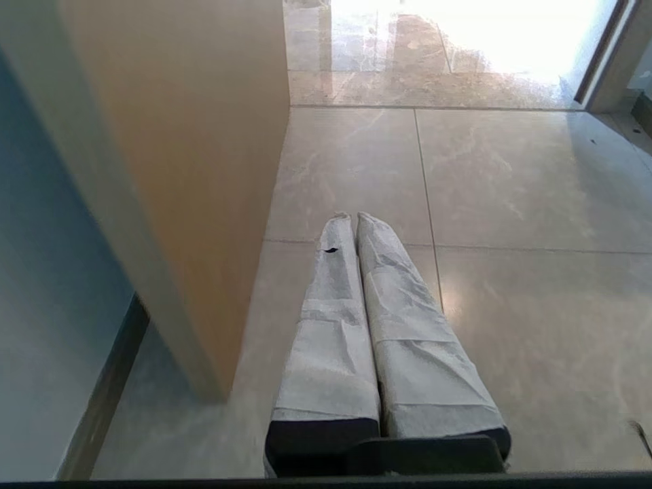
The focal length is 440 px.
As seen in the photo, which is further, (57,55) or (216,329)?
(216,329)

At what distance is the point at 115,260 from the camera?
788 millimetres

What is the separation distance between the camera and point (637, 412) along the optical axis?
760 millimetres

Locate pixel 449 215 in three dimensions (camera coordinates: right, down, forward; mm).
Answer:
(302, -71, 1102)

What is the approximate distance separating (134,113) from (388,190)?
84.0 centimetres

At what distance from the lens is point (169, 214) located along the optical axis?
488 mm

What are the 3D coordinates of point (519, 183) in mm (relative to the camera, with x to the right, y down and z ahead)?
(508, -160, 1182)

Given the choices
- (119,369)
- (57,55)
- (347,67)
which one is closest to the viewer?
(57,55)

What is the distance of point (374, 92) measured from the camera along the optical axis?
5.030 feet

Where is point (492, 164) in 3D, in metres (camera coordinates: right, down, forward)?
(0.461, -0.223, 1.244)

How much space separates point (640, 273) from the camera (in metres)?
0.970

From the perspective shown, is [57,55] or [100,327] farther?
[100,327]

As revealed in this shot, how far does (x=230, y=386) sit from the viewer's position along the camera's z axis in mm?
778

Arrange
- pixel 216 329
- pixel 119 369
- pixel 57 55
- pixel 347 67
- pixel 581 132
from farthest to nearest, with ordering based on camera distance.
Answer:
pixel 347 67 → pixel 581 132 → pixel 119 369 → pixel 216 329 → pixel 57 55

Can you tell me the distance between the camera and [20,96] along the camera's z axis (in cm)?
54.1

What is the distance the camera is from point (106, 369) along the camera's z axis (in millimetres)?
755

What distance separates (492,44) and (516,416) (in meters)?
1.524

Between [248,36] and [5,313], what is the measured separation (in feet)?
2.075

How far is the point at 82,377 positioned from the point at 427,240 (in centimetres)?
75.1

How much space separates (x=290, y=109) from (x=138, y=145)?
1.108 m

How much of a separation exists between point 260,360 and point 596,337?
2.123 feet

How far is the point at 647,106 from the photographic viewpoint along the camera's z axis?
134.8 cm

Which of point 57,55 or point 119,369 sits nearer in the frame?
point 57,55
